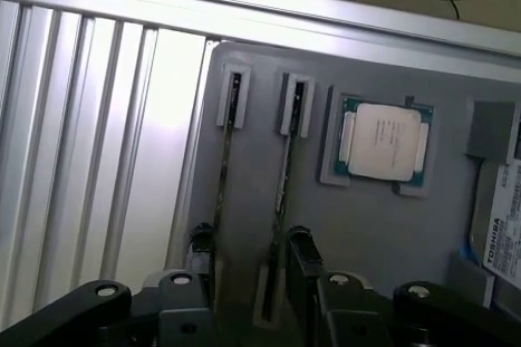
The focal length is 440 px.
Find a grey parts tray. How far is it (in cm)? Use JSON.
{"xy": [394, 235], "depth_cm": 26.3}
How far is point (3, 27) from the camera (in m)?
0.269
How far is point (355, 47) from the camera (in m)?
0.267
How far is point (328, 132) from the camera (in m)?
0.253
